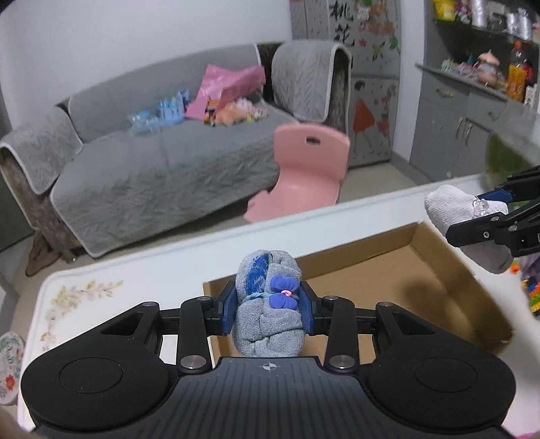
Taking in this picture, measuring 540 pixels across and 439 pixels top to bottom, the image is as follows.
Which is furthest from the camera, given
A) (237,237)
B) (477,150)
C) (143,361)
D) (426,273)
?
(477,150)

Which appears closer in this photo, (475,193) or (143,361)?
(143,361)

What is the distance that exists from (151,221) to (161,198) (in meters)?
0.120

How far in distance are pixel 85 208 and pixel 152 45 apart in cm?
98.6

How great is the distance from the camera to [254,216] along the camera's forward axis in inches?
32.15

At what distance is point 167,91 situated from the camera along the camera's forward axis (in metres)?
1.137

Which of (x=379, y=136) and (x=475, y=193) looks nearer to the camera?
(x=475, y=193)

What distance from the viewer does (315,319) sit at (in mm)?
100

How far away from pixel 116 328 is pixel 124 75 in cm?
150.6

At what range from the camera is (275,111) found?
1.094 m

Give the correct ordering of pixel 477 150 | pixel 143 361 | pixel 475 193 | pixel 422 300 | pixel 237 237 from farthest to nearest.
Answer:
pixel 477 150
pixel 475 193
pixel 237 237
pixel 422 300
pixel 143 361

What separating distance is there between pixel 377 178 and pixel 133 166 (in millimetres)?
1261

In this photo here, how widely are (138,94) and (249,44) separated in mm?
683

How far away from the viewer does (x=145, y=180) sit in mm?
884

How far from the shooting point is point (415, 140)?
3.963ft

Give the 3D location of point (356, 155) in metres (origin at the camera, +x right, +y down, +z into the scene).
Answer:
(0.506, -0.436, 1.374)

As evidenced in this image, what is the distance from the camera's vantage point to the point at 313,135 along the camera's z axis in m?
0.770

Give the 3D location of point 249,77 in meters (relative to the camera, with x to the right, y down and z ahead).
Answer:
(-0.095, -0.735, 1.056)

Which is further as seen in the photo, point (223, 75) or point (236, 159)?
point (223, 75)

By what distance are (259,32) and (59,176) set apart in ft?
4.430

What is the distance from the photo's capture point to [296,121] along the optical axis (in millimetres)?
983

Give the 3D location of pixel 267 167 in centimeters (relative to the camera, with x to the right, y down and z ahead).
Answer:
(-0.9, -25.6, 101.8)

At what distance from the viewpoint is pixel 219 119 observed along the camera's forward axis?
40.25 inches
